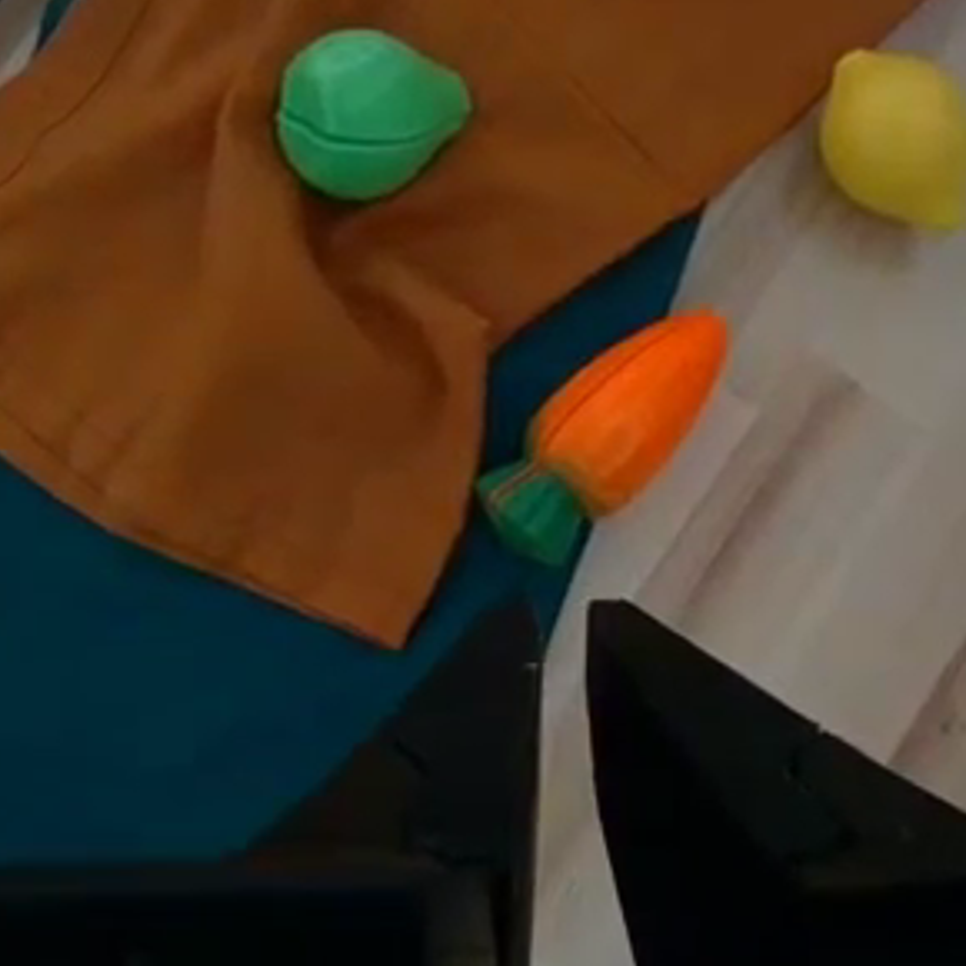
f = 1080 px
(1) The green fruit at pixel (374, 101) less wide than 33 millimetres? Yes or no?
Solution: No
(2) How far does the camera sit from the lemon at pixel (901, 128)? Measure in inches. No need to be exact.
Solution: 13
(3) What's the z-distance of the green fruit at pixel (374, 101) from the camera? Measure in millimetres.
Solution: 319
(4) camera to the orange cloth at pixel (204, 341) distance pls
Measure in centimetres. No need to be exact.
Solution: 33
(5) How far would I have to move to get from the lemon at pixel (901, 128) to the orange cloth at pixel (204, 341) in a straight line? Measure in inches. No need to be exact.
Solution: 9
